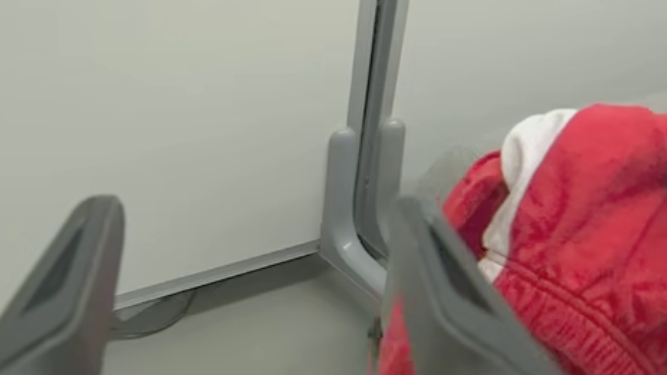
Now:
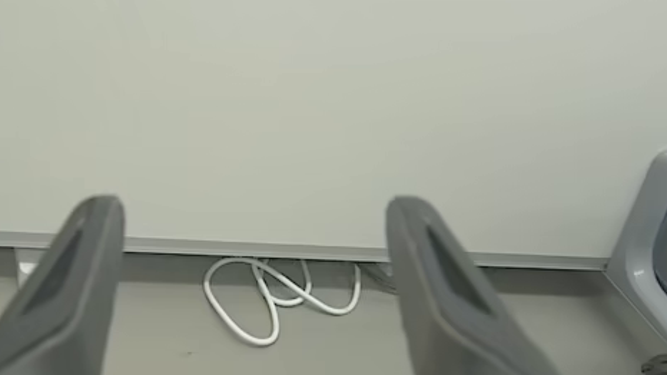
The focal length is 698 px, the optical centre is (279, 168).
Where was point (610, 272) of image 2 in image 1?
[323, 252]
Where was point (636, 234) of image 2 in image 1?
[335, 210]
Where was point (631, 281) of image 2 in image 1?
[342, 255]
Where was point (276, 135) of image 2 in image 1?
out of view
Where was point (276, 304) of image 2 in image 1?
out of view
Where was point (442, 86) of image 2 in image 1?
[106, 124]
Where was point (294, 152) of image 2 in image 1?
out of view
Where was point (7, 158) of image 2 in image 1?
out of view
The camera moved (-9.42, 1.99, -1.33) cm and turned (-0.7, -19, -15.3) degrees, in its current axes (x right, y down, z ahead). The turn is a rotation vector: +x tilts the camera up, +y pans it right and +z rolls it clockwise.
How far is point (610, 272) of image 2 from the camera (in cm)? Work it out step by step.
In image 1: (323, 252)
Lens distortion: small
With the camera's turn undone = (323, 252) rotated by (0.7, 19, 15.3) degrees = (541, 291)
Parallax in x = 541 - 610 = -69 px
Pixels from centre = 541 - 279 = 262 px
Depth = (focal length · move right - pixels from centre · move ahead) / parallax = (698 · (-9.42) - 262 · (-1.33)) / (-69) = (-6575.16 - (-348.46)) / (-69) = -6226.7 / (-69) = 90.2 cm
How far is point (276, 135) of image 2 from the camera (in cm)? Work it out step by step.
In image 1: out of view, so can't triangulate
Estimated depth ≈ 75.3 cm
